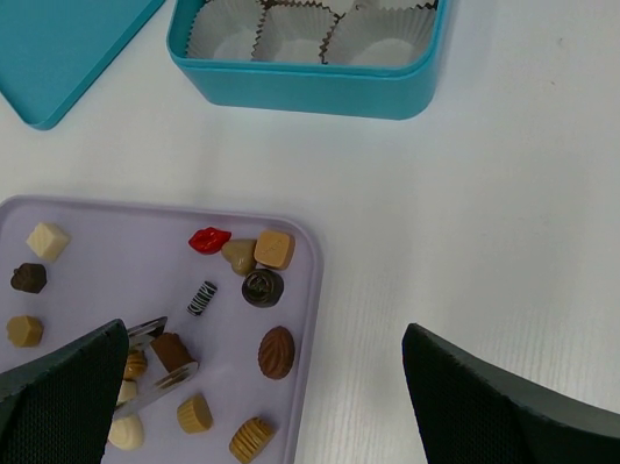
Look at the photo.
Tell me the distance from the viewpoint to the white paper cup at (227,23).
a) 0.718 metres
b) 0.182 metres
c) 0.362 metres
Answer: c)
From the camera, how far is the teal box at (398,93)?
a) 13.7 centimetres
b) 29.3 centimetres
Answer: b)
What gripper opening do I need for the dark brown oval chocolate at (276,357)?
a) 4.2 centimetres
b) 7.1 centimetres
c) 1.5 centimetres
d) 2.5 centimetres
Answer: d)
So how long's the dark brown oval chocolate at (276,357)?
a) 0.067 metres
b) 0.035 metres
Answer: b)
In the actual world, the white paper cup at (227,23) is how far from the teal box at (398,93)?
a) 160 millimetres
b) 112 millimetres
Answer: a)
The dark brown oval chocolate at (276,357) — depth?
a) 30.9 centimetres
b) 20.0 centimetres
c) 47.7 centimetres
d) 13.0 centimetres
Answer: a)
